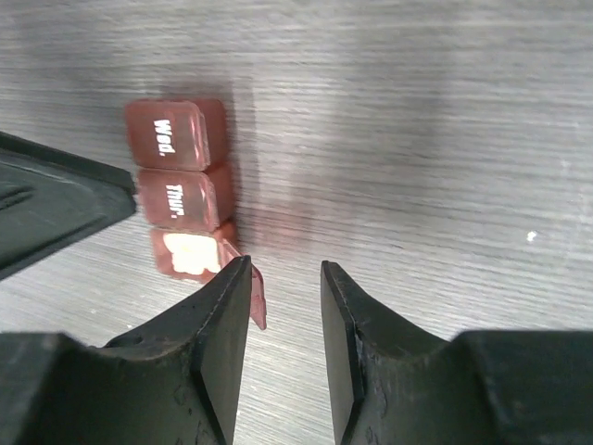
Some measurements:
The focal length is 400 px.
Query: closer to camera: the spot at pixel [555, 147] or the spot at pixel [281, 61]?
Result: spot at pixel [555, 147]
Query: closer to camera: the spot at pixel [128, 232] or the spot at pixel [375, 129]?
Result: spot at pixel [375, 129]
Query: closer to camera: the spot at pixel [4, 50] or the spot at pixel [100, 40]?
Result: spot at pixel [100, 40]
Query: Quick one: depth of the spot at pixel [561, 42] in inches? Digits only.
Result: 4.8
